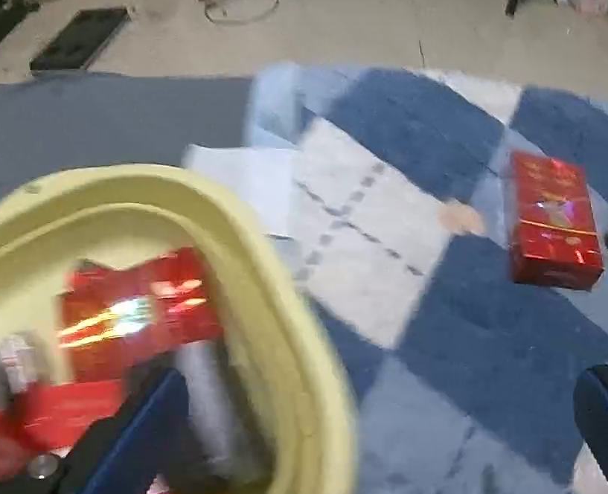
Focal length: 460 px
Does the camera see the point at x=10, y=274 at a greater distance than the point at x=72, y=56?
No
So is the yellow basin at pixel x=302, y=315 further from the camera than 41 centimetres, would you say?
No
I'd like the distance from the camera to the red box at pixel x=555, y=218. (Unit: centimetres)
25.3 centimetres
In this picture, how far from the camera is the point at x=312, y=280 (centimetres)?
26.4 centimetres
how far away is the point at x=233, y=326 from the camera in this shot
(Unit: centimetres)
23.4 centimetres
